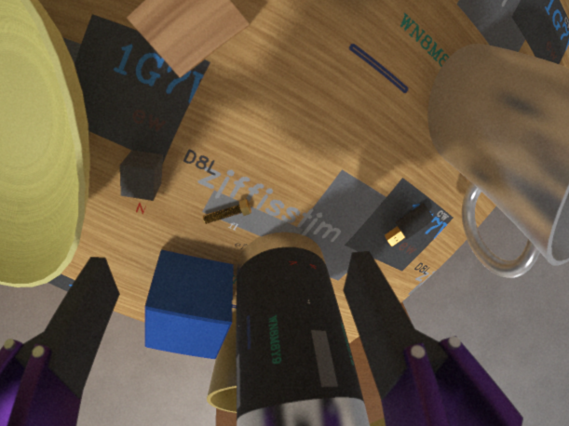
Is the distance from the camera to the plug near [410, 224] greater than the distance to the cube near [141, 175]? Answer in JSON.
=> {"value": true}
Depth of the spot at [43, 121] from the viewer? I need it in centimeters. Answer in JSON.
=> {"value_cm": 12.1}
How far is the bottle near [292, 343] from me, looking through this camera? I need it in centimeters. Answer in JSON.
=> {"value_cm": 12.6}
How far is the bolt near [228, 211] to the mug near [533, 149]? I need it in centimeters. Answer in JSON.
=> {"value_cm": 16.2}
Could you estimate how far the bolt near [228, 211] is from the camera? I need it in centimeters. Answer in JSON.
=> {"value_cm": 17.3}
